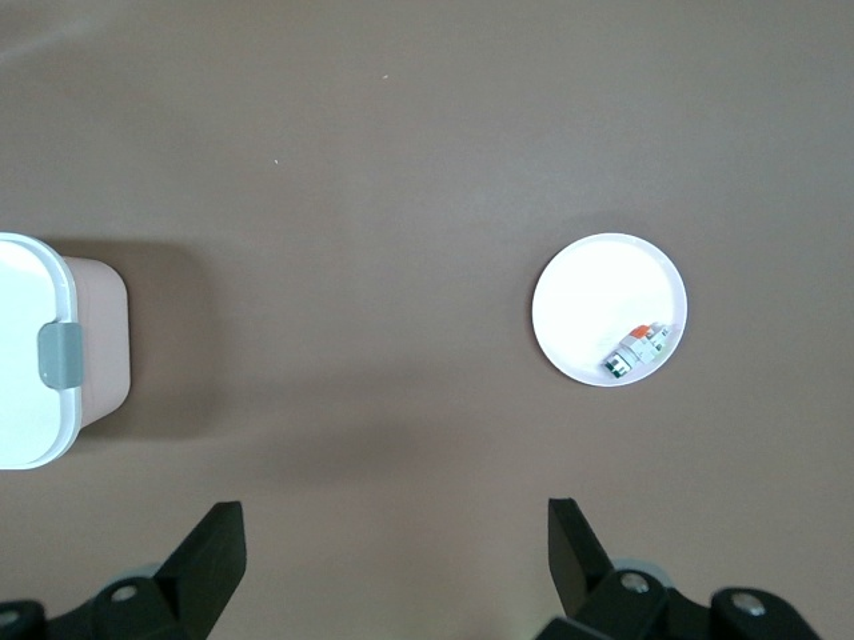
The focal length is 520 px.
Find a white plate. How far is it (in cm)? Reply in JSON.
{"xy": [611, 283], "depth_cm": 62.8}
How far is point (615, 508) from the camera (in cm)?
65.8
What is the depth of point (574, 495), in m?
0.66
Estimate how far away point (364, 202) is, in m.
0.63
